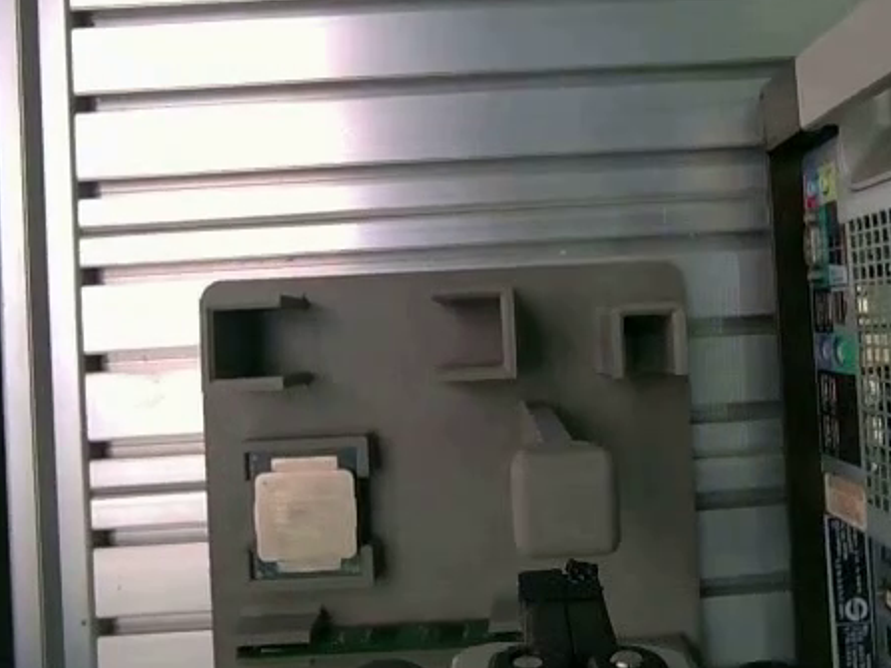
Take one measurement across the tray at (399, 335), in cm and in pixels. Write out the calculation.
True span ≈ 21.9 cm
Opposite edges: (208, 504), (695, 480)
Span in the image = √((695 − 208)² + (504 − 480)²) = 488 px
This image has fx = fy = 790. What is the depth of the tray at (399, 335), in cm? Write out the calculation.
Depth = focal length × true span / span in the image = 790 × 21.9 / 488 = 35.5 cm
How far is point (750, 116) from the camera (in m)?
0.37
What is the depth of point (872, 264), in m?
0.29
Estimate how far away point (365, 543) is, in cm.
35.1
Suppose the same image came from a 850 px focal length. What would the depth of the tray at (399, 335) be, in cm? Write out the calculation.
Depth = focal length × true span / span in the image = 850 × 21.9 / 488 = 38.1 cm
